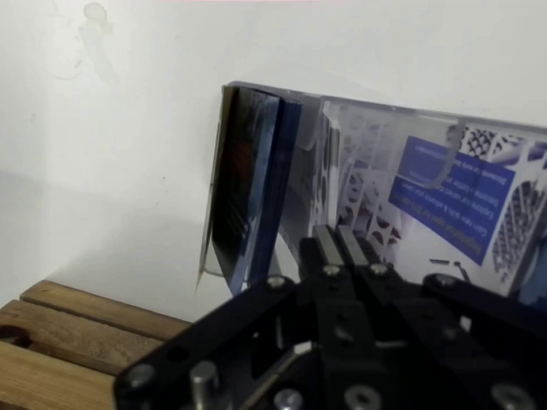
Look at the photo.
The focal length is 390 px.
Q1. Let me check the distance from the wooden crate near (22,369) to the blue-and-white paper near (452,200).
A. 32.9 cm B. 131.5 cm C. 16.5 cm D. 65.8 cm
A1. A

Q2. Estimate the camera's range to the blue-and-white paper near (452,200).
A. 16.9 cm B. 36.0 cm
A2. A

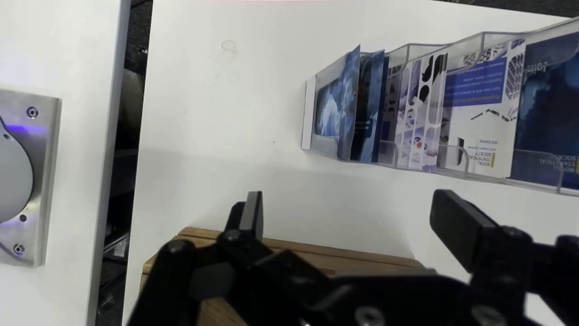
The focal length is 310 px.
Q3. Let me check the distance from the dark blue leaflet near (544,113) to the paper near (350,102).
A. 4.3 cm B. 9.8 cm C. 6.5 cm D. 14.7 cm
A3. D

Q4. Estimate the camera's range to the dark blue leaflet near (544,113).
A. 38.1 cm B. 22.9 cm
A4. B

